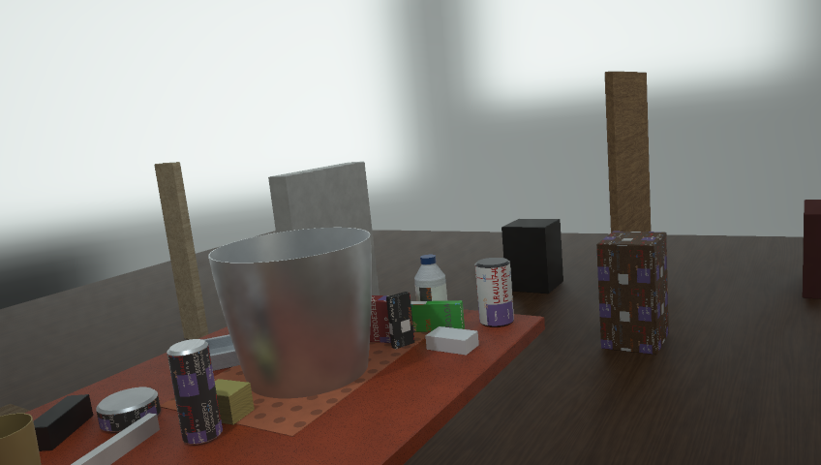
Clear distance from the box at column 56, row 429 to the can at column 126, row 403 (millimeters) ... 30 millimetres
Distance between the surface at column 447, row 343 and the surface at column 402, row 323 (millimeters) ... 94 millimetres
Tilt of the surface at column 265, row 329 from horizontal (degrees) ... 82°
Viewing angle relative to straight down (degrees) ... 80°
